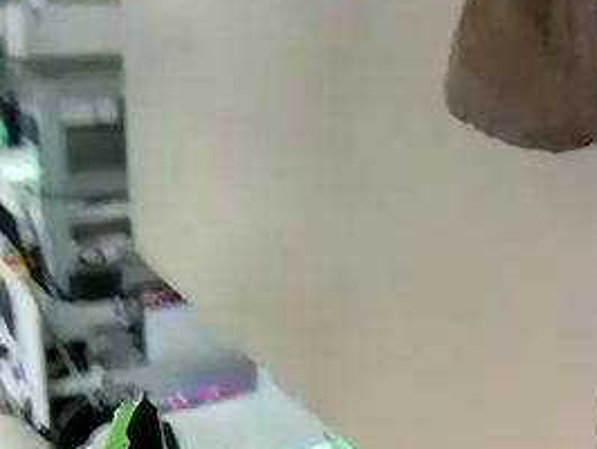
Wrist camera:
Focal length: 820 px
Query: Tell me if point <93, 104> is farther away than the brownish-taupe table at <324, 196>. Format: JSON
Result: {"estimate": true}
Query: Tell me if point <178, 223> is farther away than point <23, 322>. Format: JSON
Result: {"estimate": false}
Query: Tell me if point <171, 147> is farther away than point <268, 93>. Format: JSON
Result: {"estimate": true}
Query: What's the length of the vector from point <400, 364> to point <268, 93>? Answer in meters. Format: JSON
Result: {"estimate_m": 0.224}
Query: Can you tell if point <400, 364> is more than 0.8 meters away from the camera? Format: JSON
Result: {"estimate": false}
Query: Can you tell how far point <382, 319> is from the camera? Answer in meters. Format: JSON
Result: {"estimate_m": 0.497}
Query: Determine the distance from the brownish-taupe table at <324, 196> to point <23, 322>. Answer in meters. Format: JSON
Result: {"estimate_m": 1.975}
